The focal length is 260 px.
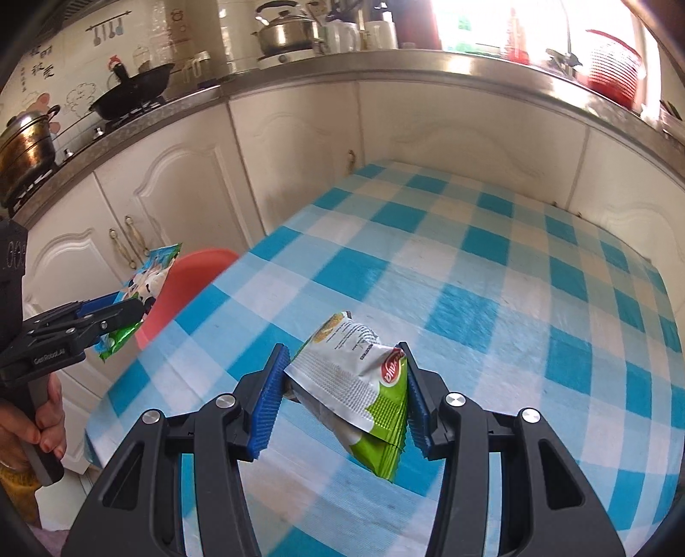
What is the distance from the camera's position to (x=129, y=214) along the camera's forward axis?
1.548ft

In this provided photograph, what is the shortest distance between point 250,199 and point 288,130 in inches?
12.63

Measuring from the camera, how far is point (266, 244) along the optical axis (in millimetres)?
293

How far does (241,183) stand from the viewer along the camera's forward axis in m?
0.74

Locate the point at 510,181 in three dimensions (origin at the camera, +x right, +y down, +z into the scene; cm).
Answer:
(27.8, -17.1, 35.2)

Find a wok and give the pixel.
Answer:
[128,94]

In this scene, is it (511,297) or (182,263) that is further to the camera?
(182,263)

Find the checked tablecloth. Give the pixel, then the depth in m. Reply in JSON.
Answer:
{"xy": [471, 279], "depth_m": 0.231}

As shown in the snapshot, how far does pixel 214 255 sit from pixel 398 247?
1.094ft

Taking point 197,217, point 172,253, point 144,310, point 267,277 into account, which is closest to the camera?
point 144,310

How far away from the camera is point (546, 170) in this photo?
29.9 cm

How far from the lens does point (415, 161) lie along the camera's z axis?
437mm

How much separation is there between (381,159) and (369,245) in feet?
0.94

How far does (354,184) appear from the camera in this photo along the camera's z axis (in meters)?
0.38

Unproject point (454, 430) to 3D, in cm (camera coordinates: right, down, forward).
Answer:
(3.3, 4.4, 6.6)

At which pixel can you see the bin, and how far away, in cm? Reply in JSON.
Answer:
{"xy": [180, 287], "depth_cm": 43.1}

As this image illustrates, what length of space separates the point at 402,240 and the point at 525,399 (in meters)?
0.20

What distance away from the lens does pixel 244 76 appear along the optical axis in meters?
0.45

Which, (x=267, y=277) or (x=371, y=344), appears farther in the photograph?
(x=267, y=277)

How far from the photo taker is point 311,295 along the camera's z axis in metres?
0.23
